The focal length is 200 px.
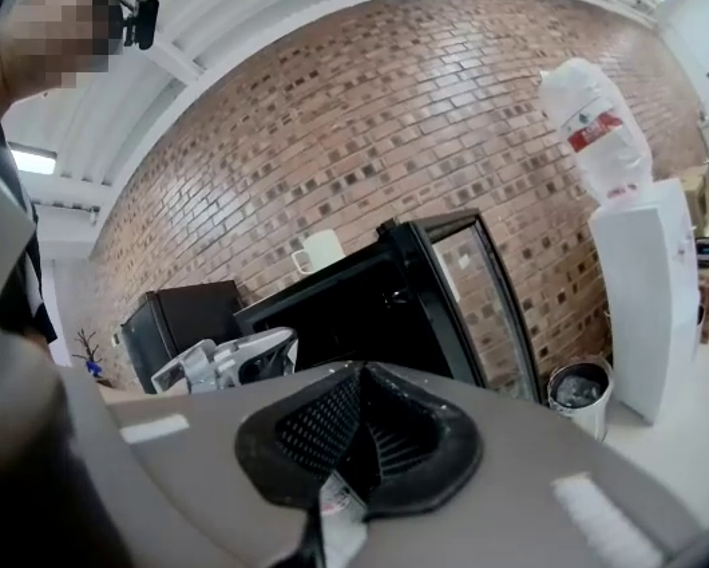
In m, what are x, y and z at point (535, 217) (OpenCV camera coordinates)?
(0.684, -0.238, 0.575)

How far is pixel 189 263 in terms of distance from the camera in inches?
35.50

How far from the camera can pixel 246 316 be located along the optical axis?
38.9 centimetres

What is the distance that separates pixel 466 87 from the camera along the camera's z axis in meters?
0.55

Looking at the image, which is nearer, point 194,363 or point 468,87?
point 194,363

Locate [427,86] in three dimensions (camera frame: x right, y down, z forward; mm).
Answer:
(292, -806, 579)

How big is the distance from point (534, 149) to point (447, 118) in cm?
38.4

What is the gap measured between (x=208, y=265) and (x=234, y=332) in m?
0.40

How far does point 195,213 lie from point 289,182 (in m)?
0.57

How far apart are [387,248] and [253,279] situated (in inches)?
27.87

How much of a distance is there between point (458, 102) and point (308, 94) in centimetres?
65.0

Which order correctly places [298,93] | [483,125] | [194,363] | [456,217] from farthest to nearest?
[298,93] → [483,125] → [456,217] → [194,363]

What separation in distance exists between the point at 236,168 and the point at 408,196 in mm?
791

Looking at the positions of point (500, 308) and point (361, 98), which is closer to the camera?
point (500, 308)

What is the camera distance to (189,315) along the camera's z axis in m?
0.58

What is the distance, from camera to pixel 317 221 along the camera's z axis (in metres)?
0.74

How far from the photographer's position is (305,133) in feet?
2.31

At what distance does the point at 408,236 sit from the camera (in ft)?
0.83

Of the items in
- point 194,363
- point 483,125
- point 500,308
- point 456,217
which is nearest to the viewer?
point 194,363

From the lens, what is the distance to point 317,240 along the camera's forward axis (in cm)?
47.2

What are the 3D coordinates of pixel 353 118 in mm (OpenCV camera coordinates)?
(-10, -657, 659)

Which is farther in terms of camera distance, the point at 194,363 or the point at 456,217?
the point at 456,217

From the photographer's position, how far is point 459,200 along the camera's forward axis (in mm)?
630
